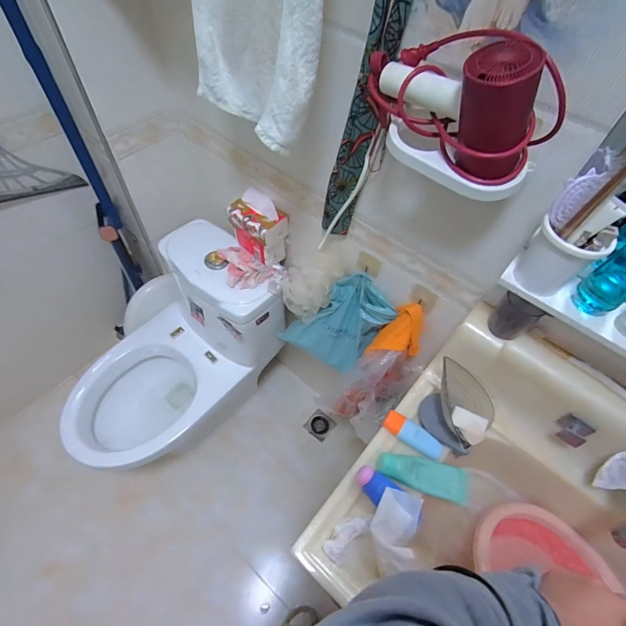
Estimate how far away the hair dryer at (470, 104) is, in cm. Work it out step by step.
Edge pixels: (370, 101), (566, 101)
Real size ≈ 23.9 cm
Size in the image = 566 − 370 = 196 px
Focal length ≈ 360 px
Distance = focal length × real size / size in the image = 360 × 23.9 / 196 = 43.9 cm
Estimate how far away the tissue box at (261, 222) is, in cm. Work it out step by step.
Edge pixels: (230, 203), (285, 257)
Real size ≈ 20.7 cm
Size in the image = √((285 − 230)² + (257 − 203)²) = 77 px
Distance = focal length × real size / size in the image = 360 × 20.7 / 77 = 96.8 cm
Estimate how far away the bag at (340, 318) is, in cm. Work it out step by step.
Edge pixels: (293, 345), (366, 273)
Real size ≈ 27.1 cm
Size in the image = √((366 − 293)² + (345 − 273)²) = 103 px
Distance = focal length × real size / size in the image = 360 × 27.1 / 103 = 94.7 cm
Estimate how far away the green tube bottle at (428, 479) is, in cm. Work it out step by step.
Edge pixels: (377, 459), (469, 489)
Real size ≈ 16.7 cm
Size in the image = √((469 − 377)² + (489 − 459)²) = 97 px
Distance = focal length × real size / size in the image = 360 × 16.7 / 97 = 62.0 cm
